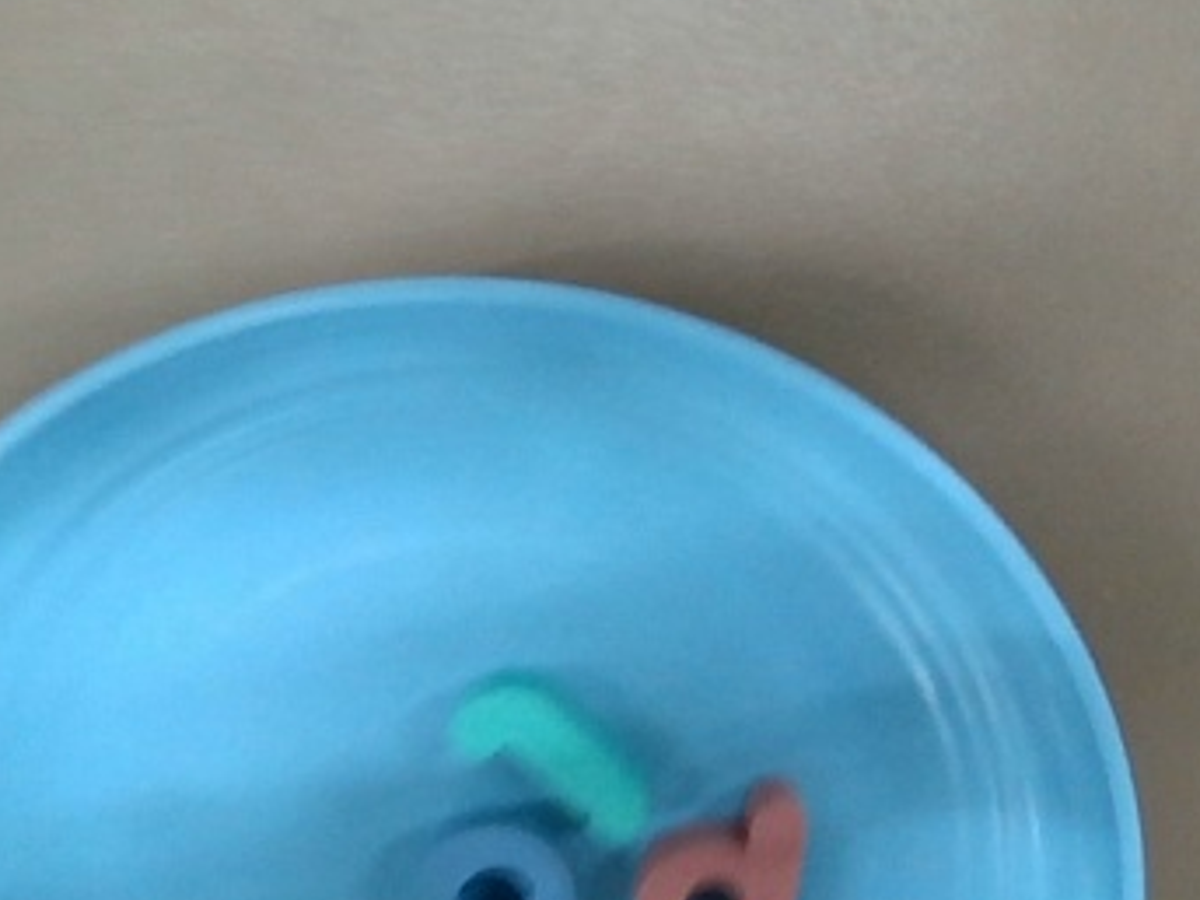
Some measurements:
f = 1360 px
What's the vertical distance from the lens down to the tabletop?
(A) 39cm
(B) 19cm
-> (B) 19cm
